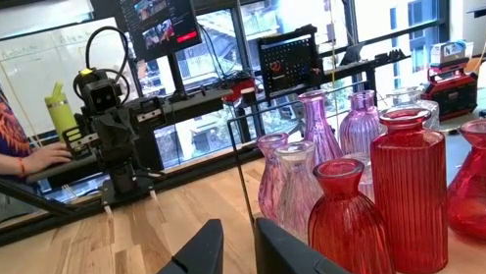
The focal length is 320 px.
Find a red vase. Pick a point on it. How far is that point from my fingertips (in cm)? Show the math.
Where the fingertips would meet: at (238, 231), depth ≈ 10.9 cm
Red vase: at (481, 190), depth ≈ 27.3 cm
Ahead = object depth - fingertip depth = 27.3 - 10.9 = 16.4 cm
Right of the fingertips ≈ 22.7 cm
Down from the fingertips ≈ -0.7 cm
Straight-line distance = √(ahead² + right² + down²) = √(16.4² + 22.7² + (-0.7)²) = 28.0 cm
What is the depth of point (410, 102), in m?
0.315
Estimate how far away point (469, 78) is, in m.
3.221
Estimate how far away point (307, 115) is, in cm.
37.6
